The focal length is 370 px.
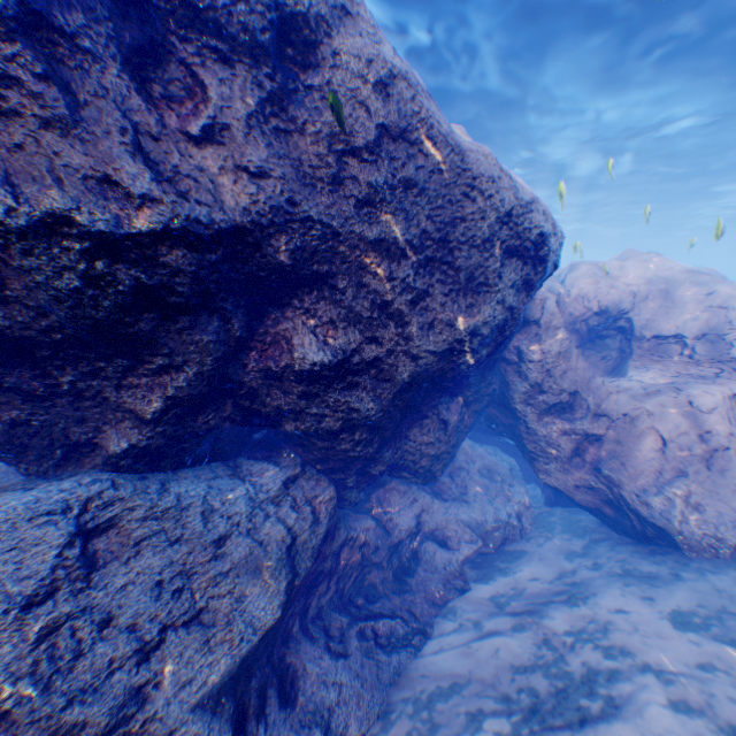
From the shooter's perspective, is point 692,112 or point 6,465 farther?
point 692,112

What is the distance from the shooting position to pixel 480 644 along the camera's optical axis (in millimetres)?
5180

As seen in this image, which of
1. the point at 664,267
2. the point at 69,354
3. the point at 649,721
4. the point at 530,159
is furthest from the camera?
the point at 530,159

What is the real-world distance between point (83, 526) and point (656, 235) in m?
51.5

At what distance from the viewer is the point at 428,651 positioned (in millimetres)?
5375

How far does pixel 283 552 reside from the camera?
4590 millimetres

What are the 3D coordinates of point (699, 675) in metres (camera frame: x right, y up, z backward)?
(3.45, -3.20, -3.83)

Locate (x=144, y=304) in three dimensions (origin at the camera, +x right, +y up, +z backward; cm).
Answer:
(-177, 50, -291)

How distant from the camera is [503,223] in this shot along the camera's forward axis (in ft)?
15.0

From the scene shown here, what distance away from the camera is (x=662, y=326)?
796cm

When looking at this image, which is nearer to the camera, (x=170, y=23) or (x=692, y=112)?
(x=170, y=23)

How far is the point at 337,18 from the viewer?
140 inches

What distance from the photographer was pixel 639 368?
756cm

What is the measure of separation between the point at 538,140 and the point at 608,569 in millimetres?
17960

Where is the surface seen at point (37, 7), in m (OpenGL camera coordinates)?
(-2.18, 2.37, -2.42)

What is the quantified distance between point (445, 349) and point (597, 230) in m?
42.2

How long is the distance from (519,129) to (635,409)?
47.1ft

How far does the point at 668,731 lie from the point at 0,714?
18.1ft

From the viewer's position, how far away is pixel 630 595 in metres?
5.18

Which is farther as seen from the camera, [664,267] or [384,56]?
[664,267]

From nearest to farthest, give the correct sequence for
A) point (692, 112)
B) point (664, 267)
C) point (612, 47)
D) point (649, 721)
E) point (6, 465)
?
1. point (649, 721)
2. point (6, 465)
3. point (664, 267)
4. point (612, 47)
5. point (692, 112)

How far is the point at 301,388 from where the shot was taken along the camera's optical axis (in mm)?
4152

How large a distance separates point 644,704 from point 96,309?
612cm
